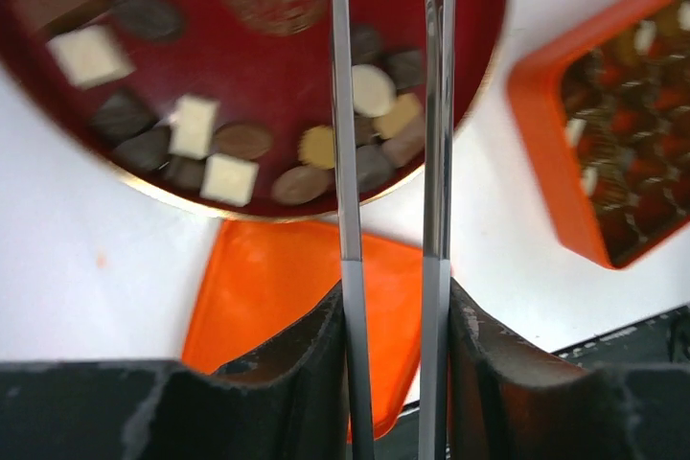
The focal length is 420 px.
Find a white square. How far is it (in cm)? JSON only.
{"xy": [231, 172], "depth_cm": 26.1}
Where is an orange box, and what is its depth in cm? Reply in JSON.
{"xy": [609, 235], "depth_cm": 35.4}
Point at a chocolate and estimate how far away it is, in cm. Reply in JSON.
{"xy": [149, 18], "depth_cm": 22.8}
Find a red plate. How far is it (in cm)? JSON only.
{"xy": [260, 71], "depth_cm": 26.3}
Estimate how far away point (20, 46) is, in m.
0.219
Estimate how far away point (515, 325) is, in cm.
40.3
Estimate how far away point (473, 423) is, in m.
0.081
